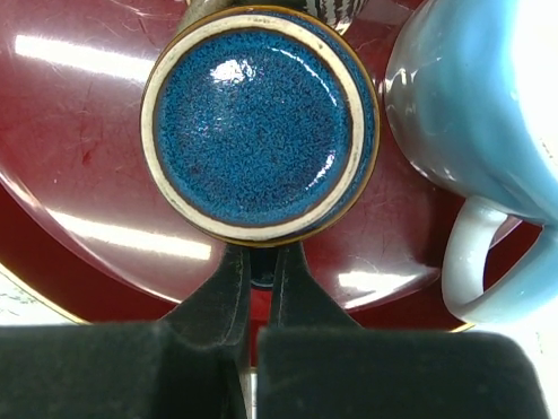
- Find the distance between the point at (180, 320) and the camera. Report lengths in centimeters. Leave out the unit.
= 8.2
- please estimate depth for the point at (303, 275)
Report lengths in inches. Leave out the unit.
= 4.2
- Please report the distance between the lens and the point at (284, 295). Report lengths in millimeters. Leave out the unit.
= 94
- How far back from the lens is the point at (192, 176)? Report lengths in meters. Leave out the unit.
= 0.119
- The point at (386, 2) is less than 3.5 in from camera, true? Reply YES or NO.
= NO
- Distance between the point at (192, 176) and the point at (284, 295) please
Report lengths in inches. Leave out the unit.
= 1.7
